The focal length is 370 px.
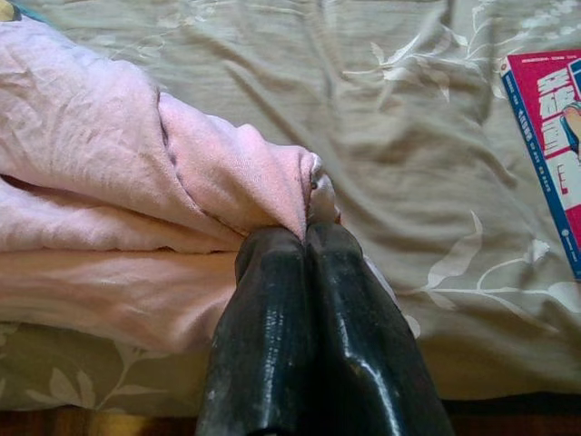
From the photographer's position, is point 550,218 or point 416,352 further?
point 550,218

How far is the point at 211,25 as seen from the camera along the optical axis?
0.368 metres

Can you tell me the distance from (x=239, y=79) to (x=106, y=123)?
0.235m

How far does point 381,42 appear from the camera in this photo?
13.91 inches

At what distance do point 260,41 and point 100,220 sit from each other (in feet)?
0.955

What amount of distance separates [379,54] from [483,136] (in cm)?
12.5

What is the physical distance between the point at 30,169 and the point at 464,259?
0.921 ft

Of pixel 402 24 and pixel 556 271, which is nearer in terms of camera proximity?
pixel 556 271

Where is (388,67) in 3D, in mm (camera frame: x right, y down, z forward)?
(96, -141, 341)

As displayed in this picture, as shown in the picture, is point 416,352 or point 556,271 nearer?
point 416,352

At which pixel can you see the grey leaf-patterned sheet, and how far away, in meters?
(363, 109), 0.326 meters

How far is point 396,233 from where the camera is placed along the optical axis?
28.7cm

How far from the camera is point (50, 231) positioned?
0.441 feet

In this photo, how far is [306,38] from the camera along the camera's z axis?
35.8cm

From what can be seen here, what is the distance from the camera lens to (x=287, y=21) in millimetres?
367

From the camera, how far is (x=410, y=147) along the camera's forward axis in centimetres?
31.1

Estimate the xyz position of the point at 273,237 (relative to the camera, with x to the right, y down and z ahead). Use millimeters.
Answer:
(-3, 5, 84)

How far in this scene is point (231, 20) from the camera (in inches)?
14.53
